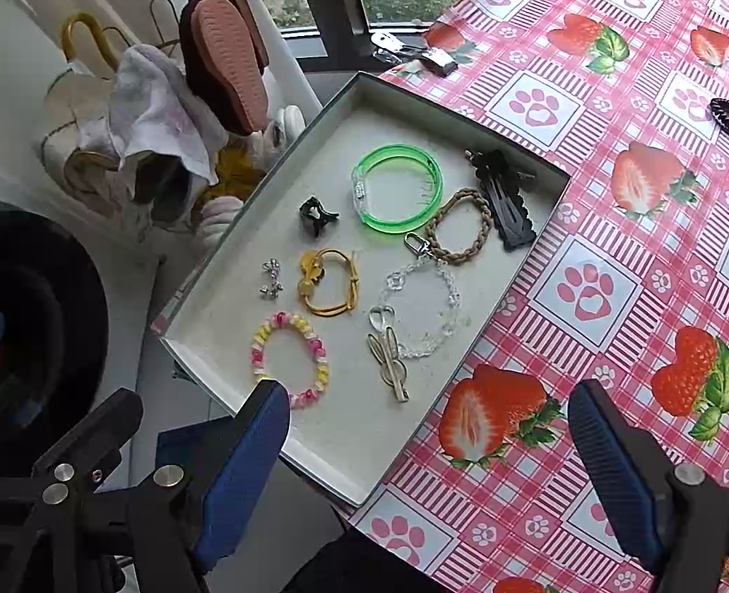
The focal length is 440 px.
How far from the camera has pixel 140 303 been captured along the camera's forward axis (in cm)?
96.8

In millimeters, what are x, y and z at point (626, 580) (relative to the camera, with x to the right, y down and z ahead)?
(199, 236, 247)

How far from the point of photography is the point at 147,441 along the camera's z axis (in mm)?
950

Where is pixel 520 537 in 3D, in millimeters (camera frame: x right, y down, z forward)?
(112, 186, 279)

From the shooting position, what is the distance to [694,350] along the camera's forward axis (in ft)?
0.899

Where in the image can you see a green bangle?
(398, 187)

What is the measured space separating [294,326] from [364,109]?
0.681ft

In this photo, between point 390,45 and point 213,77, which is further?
point 213,77

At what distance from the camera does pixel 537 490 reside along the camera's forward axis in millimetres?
285

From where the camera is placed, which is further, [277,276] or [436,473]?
[277,276]

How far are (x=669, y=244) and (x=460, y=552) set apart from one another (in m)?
0.302

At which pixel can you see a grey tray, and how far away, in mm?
(241, 272), 366 mm

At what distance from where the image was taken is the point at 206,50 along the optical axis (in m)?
0.447

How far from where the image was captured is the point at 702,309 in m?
0.279

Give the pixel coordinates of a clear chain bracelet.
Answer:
[425, 302]

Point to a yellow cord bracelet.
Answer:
(329, 281)

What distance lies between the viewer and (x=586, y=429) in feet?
0.322

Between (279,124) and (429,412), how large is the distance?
66.6 cm

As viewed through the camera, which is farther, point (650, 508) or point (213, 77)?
point (213, 77)

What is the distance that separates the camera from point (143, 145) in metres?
0.469

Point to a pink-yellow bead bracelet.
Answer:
(291, 358)

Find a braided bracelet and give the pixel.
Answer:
(459, 226)

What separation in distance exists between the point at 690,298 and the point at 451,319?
20.4 centimetres
